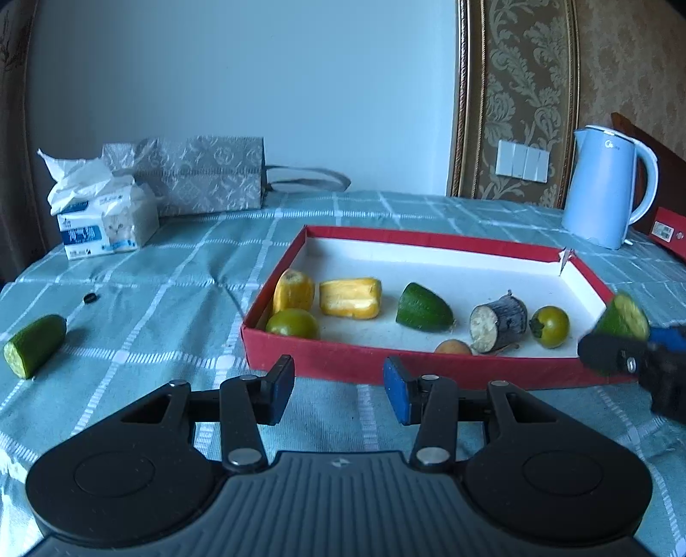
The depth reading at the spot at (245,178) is 47.9 cm.
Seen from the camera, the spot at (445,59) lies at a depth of 59.8 cm.
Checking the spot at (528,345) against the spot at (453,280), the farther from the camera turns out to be the spot at (453,280).
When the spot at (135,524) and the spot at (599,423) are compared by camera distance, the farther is the spot at (599,423).
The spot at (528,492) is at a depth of 4.4 cm.
